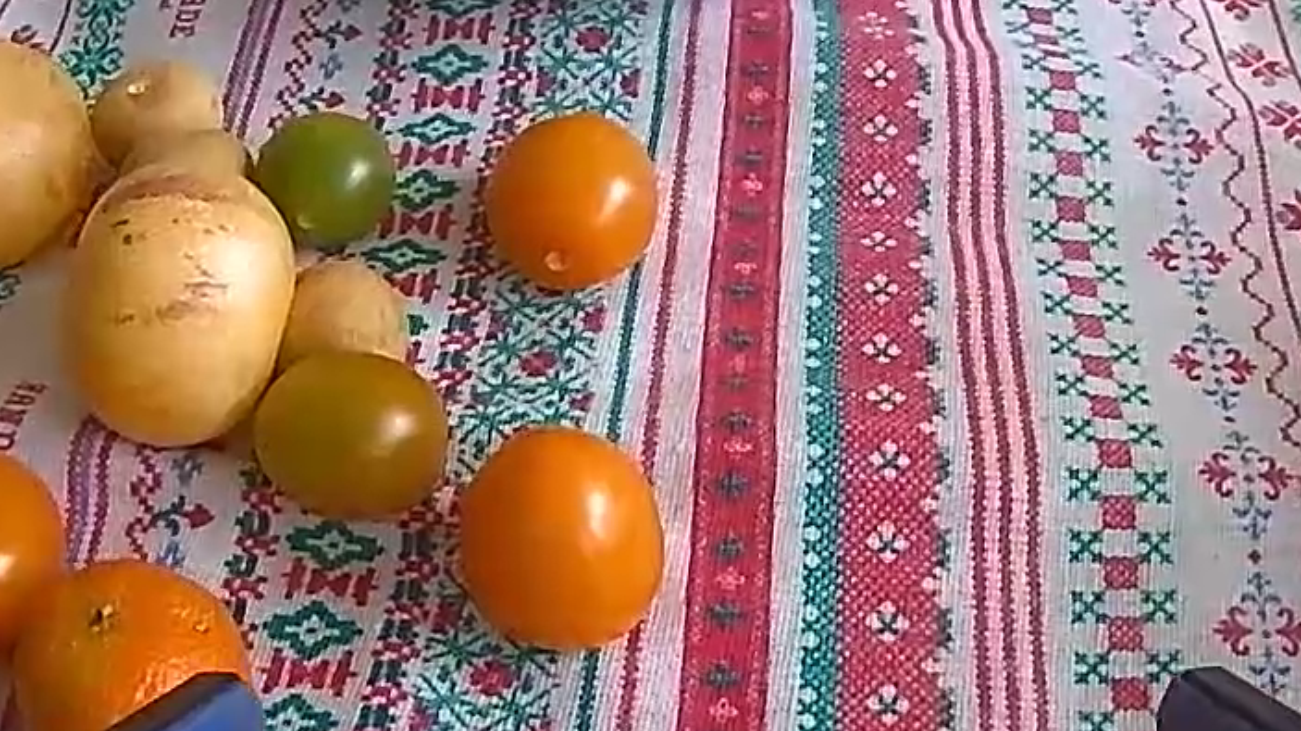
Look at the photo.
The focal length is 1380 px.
Who is nearer to the camera, the orange tomato seen at [561, 520] or the patterned cloth seen at [1055, 345]? The orange tomato.
distance the patterned cloth seen at [1055, 345] and the orange tomato seen at [561, 520]
No need to be exact. 4 in.
teleop here, will the orange tomato seen at [561, 520] fit between the pads at 2 in open? Yes.
